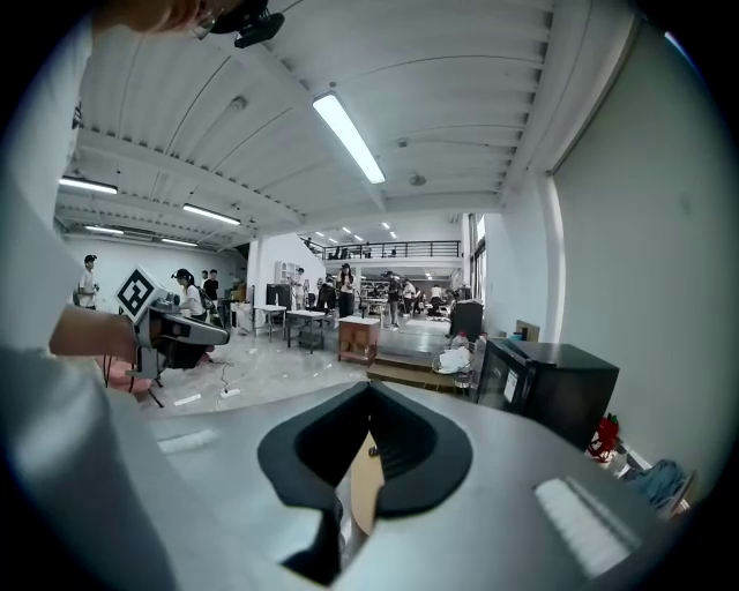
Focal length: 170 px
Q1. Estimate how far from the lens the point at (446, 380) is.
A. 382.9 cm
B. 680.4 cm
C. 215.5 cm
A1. C

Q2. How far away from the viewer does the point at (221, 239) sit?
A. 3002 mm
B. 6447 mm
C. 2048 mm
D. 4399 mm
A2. D

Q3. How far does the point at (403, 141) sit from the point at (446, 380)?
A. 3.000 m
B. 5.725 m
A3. A

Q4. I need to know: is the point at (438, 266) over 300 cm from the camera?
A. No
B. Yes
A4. B

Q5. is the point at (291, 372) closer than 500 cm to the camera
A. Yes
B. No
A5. A

